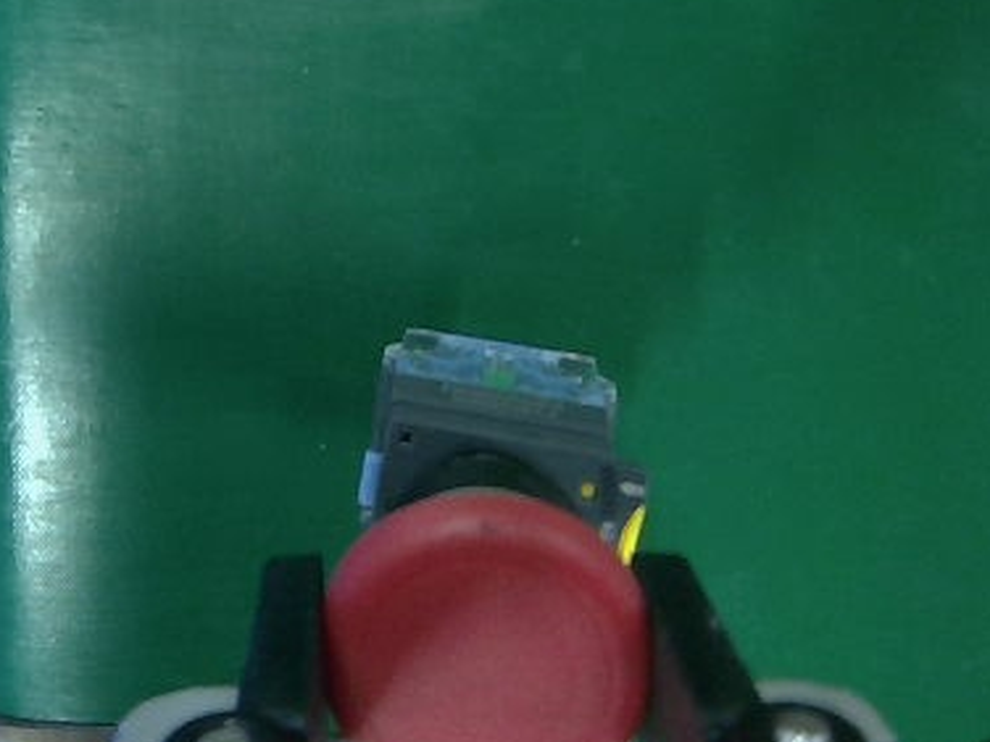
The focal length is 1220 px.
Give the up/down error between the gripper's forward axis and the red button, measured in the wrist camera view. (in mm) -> Up 11 mm.
